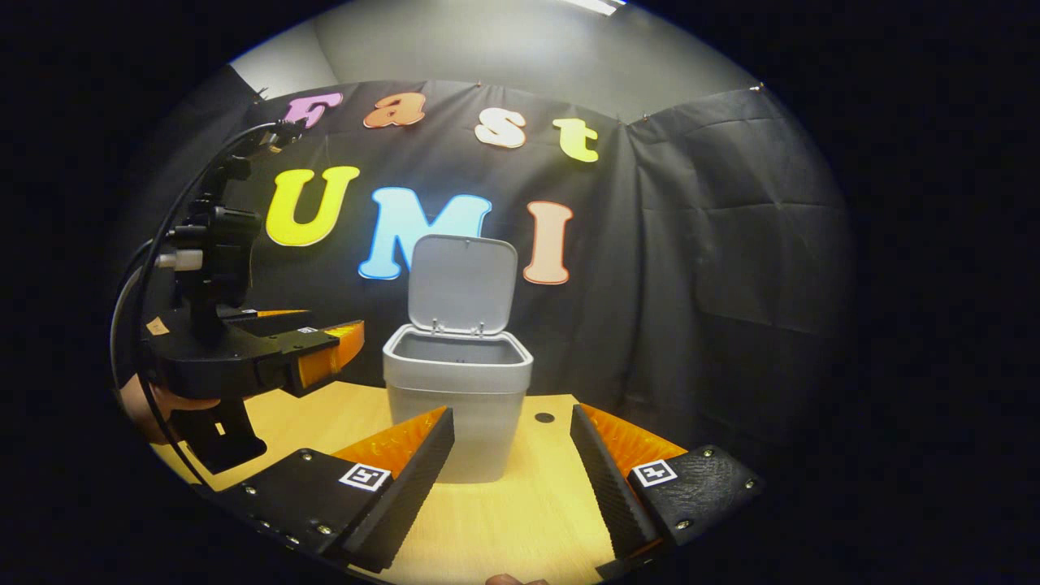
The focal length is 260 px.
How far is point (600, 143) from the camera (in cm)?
88.8
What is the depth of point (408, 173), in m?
0.643
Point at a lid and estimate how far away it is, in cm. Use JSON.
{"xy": [464, 266], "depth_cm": 45.1}
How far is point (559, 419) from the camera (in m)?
0.667
